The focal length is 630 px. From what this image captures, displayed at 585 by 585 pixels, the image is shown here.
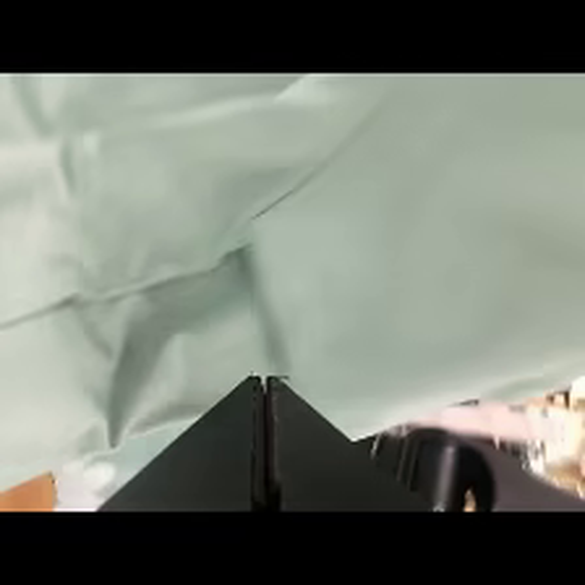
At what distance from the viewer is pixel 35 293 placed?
10.59 inches

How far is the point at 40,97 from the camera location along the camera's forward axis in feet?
0.815

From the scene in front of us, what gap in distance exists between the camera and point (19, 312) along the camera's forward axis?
0.265m

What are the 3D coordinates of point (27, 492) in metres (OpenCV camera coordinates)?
(-0.110, 0.086, 0.283)

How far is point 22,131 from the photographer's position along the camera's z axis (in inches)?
9.72

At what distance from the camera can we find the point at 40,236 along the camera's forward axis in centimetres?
26.4

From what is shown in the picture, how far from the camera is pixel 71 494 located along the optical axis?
12.07 inches

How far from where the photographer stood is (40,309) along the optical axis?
0.273 metres

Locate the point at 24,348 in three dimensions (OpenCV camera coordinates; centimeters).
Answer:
(-10.6, 2.0, 27.0)

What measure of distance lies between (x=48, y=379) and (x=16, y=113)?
0.114 m

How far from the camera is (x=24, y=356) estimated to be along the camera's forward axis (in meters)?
0.270

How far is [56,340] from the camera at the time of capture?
11.03 inches

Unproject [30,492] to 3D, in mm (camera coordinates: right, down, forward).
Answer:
(-110, 86, 284)
